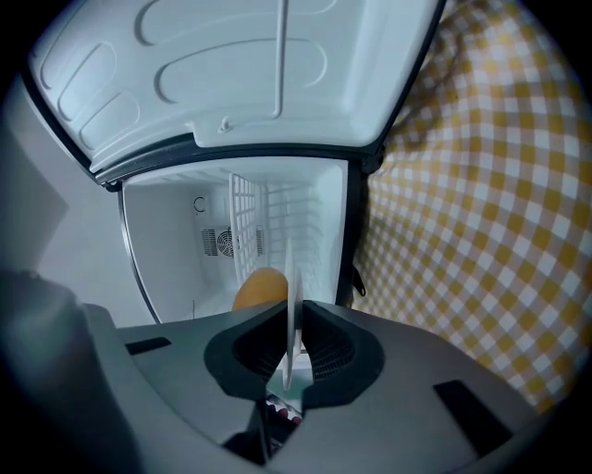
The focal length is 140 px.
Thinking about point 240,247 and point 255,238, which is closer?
point 240,247

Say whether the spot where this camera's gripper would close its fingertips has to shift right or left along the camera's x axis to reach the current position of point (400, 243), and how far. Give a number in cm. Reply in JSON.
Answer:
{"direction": "right", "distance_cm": 13.1}

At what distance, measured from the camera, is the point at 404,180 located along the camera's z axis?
0.440 ft

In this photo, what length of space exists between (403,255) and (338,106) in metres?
0.168

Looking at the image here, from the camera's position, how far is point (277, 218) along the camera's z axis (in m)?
0.407

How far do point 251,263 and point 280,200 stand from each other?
19.2 centimetres

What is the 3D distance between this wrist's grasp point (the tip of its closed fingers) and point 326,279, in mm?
180

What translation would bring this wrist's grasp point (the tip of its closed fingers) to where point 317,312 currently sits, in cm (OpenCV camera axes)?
(2.1, 0.1, -1.9)

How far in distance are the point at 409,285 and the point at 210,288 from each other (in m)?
0.554

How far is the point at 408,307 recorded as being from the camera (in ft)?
0.407

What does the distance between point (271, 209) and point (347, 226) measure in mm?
251

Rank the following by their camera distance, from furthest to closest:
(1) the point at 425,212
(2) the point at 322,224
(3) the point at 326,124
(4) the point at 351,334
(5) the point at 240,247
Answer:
(2) the point at 322,224
(5) the point at 240,247
(1) the point at 425,212
(3) the point at 326,124
(4) the point at 351,334

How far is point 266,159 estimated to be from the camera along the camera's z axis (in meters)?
0.175

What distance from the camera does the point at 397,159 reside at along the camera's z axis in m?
0.139

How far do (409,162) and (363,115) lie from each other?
8.8 cm

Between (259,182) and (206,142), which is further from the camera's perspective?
(259,182)

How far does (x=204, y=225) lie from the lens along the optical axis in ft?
1.292

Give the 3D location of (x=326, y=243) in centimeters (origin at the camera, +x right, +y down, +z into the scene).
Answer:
(5.8, 2.0, 26.9)

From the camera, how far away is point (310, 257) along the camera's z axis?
43.7 cm

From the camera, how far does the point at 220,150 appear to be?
130mm

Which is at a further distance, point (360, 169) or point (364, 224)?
point (364, 224)

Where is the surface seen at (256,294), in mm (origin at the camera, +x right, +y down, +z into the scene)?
(-36, 54, 114)

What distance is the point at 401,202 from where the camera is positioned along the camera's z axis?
14.2 centimetres

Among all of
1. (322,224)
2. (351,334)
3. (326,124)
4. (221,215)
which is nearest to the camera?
(351,334)

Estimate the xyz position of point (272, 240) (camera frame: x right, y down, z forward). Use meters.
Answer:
(-0.077, 0.021, 0.424)

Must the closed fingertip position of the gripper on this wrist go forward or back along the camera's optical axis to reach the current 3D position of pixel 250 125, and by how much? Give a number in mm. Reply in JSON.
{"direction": "back", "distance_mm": 31}

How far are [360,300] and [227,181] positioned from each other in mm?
391
